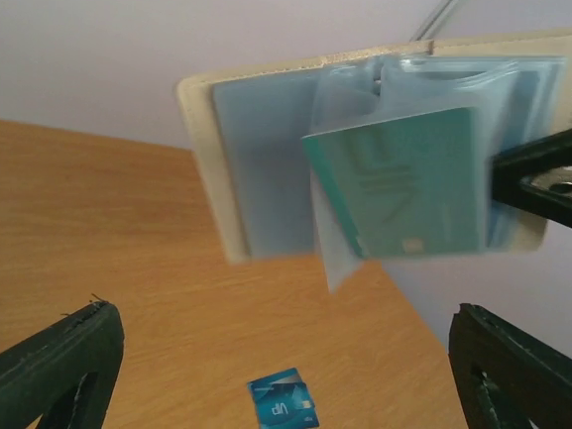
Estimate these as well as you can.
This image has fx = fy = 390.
Would the teal card at pixel 403,180 go between two walls 100 millimetres apart? (Y/N)
Answer: Y.
I want to know how far the blue card at pixel 285,406 is from the camera.
Answer: 454 millimetres.
The teal card at pixel 403,180 — depth?
Answer: 148 millimetres.
